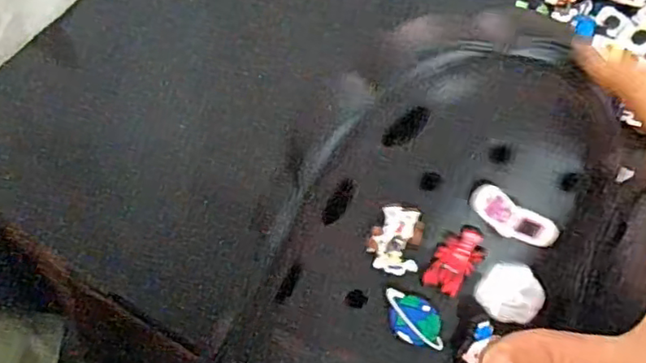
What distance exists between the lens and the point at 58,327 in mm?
613

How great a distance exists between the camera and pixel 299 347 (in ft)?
2.360

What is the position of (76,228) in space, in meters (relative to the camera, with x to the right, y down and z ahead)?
(-0.297, 0.057, 0.665)

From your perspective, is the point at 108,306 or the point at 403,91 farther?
the point at 108,306

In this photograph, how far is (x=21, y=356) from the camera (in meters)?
0.594

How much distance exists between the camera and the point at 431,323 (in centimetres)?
22.9

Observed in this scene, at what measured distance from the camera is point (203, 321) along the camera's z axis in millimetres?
702

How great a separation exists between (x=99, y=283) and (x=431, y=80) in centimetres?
52.0

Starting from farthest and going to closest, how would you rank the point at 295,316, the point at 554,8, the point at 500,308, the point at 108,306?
the point at 295,316, the point at 108,306, the point at 554,8, the point at 500,308

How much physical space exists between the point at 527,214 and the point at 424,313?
0.172 ft

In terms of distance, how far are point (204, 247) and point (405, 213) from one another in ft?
1.694

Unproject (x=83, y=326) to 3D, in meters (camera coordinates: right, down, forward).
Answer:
(-0.272, 0.165, 0.624)

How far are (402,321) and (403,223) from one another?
0.037m

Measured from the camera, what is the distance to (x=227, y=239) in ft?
2.370

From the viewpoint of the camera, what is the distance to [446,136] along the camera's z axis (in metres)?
0.237

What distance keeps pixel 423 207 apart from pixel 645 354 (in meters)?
0.084

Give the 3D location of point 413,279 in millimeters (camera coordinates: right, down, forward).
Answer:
(33, 38, 232)

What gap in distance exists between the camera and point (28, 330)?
0.602 metres

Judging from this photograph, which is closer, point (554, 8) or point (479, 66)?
point (479, 66)

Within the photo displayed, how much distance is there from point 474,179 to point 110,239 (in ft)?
1.777

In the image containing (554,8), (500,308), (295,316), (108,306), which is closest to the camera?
(500,308)

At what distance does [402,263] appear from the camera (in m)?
0.232
